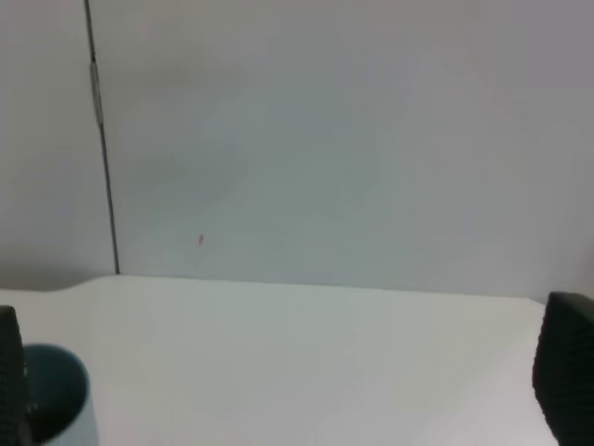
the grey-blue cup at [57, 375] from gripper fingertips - 284 mm.
